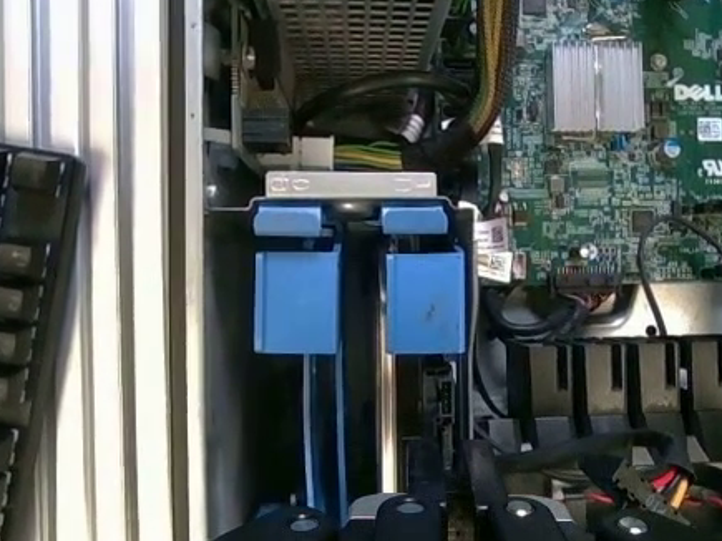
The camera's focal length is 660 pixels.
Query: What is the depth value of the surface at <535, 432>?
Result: Roughly 23.1 cm from the viewpoint.
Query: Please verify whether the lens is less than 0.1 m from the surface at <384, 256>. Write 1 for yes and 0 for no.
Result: 0
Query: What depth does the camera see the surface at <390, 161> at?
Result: Its depth is about 23.9 cm.
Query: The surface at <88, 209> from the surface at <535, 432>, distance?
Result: I get 23.8 cm.
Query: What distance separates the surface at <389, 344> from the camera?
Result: Close to 17.0 cm.
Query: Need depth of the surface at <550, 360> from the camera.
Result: I'd estimate 23.5 cm.
